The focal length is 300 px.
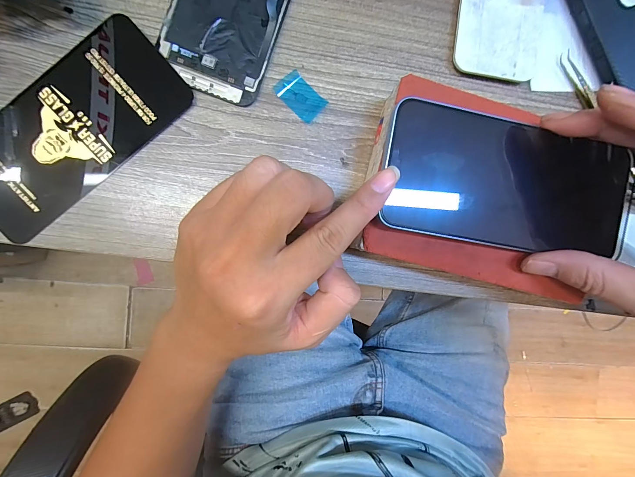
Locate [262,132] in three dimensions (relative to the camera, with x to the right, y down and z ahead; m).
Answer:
(-0.040, -0.077, 0.222)

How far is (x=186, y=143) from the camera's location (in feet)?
0.708

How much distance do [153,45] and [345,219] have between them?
18.2 cm

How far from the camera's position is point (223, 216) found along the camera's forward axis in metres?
0.153

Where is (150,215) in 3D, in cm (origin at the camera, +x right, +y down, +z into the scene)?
(-11.8, -1.6, 21.5)

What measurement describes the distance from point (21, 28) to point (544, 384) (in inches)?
57.29

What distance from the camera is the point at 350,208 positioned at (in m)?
0.165

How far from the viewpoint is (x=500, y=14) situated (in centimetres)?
23.0

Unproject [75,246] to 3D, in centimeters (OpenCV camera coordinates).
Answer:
(-16.7, 0.5, 21.0)

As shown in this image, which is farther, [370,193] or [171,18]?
[171,18]

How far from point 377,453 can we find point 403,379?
4.40 inches

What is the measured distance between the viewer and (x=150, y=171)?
0.214 m

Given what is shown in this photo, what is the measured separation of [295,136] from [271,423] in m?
0.313

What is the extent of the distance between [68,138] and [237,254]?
16.3cm

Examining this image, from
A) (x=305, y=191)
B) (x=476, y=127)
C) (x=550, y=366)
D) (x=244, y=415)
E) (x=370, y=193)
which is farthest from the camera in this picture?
(x=550, y=366)

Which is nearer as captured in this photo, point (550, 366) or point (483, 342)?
point (483, 342)

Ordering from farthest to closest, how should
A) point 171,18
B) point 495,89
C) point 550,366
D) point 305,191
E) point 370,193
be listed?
point 550,366
point 495,89
point 171,18
point 370,193
point 305,191

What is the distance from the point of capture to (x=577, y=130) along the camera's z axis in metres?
0.174

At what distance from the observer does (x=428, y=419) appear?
1.233 ft

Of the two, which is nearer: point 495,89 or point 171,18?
point 171,18

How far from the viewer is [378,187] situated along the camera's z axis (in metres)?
0.169

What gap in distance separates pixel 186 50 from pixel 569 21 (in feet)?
0.969

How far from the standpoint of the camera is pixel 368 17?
0.228 meters
